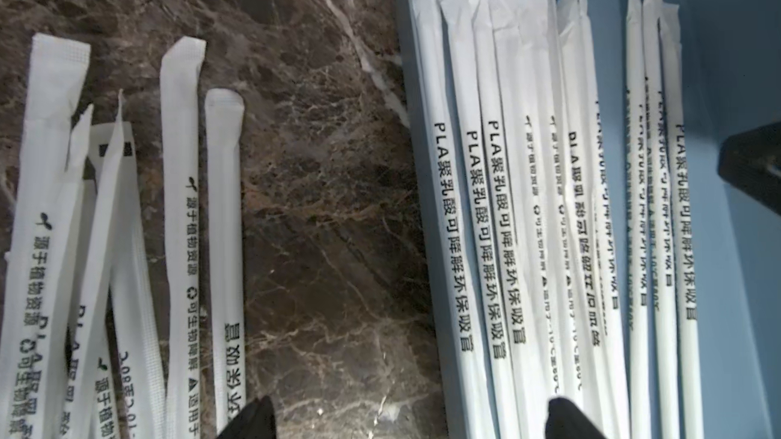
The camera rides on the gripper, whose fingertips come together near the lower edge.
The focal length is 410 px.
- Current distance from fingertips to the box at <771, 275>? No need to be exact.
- About 20 centimeters.
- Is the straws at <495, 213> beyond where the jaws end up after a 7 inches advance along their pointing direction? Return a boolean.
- False
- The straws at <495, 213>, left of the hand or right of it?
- Right.
